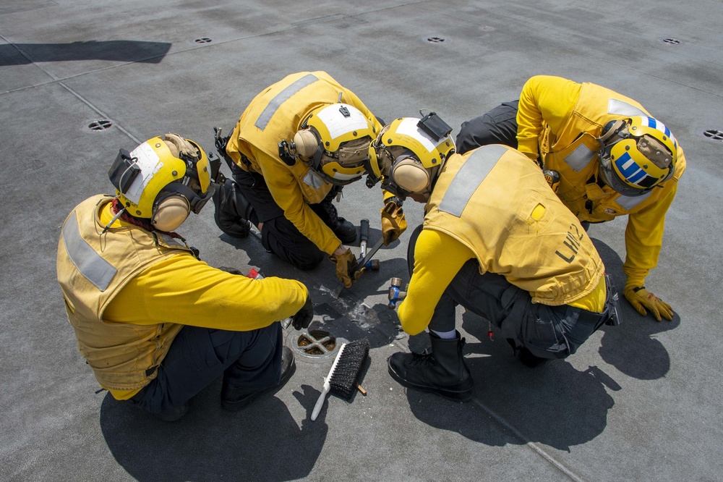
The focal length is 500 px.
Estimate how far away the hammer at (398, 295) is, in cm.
284.5
